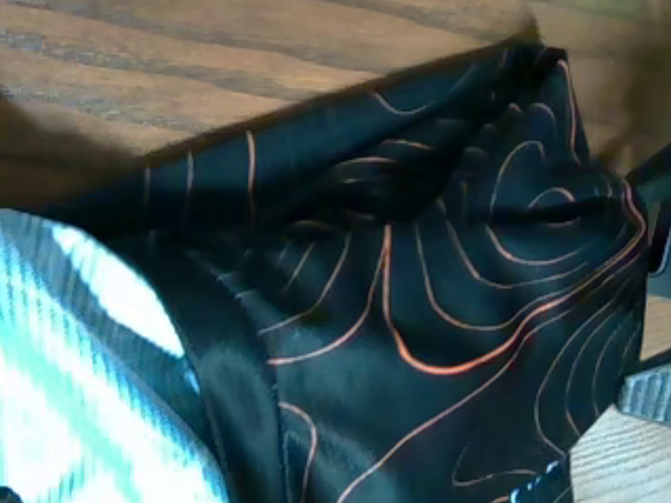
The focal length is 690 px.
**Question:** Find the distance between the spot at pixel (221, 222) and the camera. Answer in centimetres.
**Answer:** Approximately 18.6 centimetres.

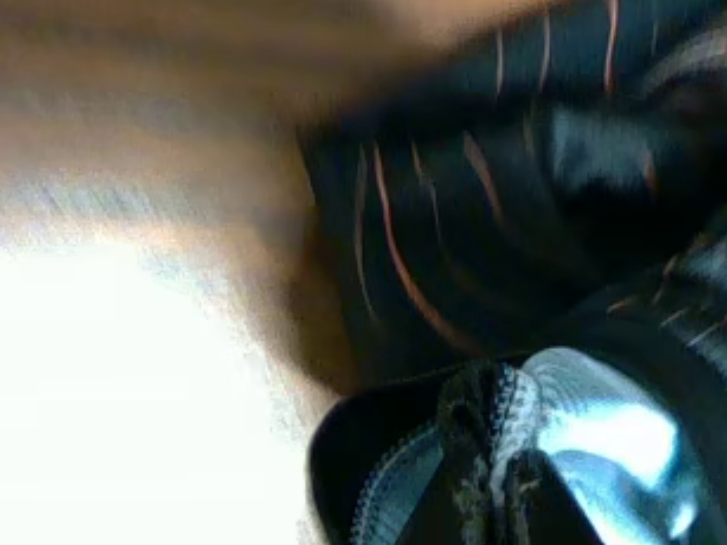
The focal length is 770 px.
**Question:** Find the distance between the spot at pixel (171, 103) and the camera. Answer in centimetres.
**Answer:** Approximately 13.4 centimetres.

